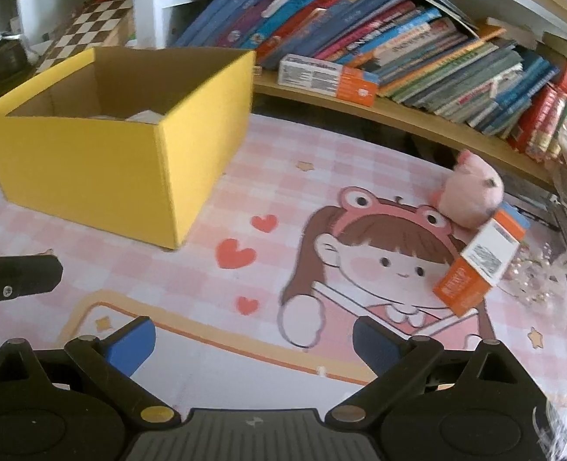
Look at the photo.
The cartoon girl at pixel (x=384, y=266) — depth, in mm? Around 291 millimeters
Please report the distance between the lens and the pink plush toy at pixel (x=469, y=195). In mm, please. Around 315 millimeters
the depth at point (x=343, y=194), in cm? Around 35.6 centimeters
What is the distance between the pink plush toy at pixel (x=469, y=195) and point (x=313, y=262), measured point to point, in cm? Around 19.5 centimeters
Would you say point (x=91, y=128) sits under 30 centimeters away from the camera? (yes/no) Yes
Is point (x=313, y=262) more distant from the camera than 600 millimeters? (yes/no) No
